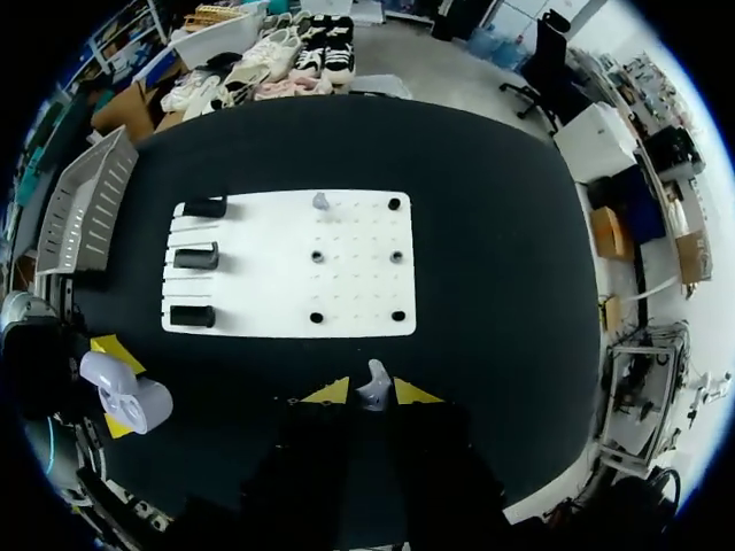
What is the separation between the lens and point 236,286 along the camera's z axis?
22.7 cm

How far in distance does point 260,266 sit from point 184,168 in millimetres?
217

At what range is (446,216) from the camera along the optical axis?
274 mm

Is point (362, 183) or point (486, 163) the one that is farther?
point (486, 163)

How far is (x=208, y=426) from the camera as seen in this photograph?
0.686ft

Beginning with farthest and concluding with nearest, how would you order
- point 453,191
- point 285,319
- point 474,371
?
point 453,191, point 474,371, point 285,319

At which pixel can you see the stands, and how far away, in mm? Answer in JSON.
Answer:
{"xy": [196, 256], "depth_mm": 200}

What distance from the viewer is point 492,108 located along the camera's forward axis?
4.317ft

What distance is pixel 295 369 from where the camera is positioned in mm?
233

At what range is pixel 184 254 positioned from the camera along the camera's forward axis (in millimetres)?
197

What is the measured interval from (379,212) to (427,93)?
1650 mm

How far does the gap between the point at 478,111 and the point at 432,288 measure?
177.8 cm

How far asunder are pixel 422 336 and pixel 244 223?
0.763ft

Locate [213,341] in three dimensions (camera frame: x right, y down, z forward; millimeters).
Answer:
(-178, 59, 223)

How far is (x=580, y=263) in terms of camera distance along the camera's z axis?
0.305 meters

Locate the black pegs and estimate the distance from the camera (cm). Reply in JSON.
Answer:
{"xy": [393, 203], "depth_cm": 25.2}

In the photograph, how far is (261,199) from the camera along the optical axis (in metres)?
0.241

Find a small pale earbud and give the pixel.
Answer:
[376,377]

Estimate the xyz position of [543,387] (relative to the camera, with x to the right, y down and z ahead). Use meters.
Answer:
(0.251, 0.146, 0.269)

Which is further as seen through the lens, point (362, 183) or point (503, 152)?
point (503, 152)
